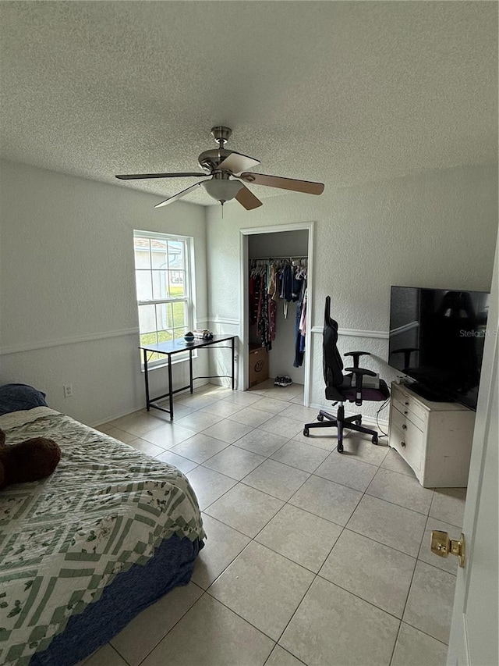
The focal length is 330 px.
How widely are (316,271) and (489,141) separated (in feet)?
5.74

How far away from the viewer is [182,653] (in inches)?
53.6

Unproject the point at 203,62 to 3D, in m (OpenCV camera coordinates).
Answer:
(-0.20, -1.16, 1.41)

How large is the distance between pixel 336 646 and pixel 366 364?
240 centimetres

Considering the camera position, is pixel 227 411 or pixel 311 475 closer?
pixel 311 475

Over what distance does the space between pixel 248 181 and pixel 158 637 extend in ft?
7.78

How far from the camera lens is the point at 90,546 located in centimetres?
131

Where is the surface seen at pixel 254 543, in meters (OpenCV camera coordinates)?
(0.03, 1.21, 1.90)

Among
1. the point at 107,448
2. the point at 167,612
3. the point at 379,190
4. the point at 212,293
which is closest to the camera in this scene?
the point at 167,612

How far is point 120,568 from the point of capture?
137 cm

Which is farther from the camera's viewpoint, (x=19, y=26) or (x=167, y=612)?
(x=167, y=612)

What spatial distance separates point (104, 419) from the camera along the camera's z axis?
3.42 meters

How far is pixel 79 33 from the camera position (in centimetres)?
123

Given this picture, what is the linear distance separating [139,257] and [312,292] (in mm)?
1989

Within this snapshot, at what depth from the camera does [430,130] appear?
2014 millimetres

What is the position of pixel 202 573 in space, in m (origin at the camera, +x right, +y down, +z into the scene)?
(-0.25, 1.25, 1.72)

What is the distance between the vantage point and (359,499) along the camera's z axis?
2.27 metres

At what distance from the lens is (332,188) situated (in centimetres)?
330

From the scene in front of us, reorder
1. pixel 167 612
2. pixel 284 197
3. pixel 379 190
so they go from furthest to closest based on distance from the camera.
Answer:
pixel 284 197 → pixel 379 190 → pixel 167 612

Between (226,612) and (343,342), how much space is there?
8.44 ft

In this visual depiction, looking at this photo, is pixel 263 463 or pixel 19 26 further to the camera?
pixel 263 463

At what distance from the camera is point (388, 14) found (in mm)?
1138

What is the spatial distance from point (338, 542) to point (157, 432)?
77.8 inches
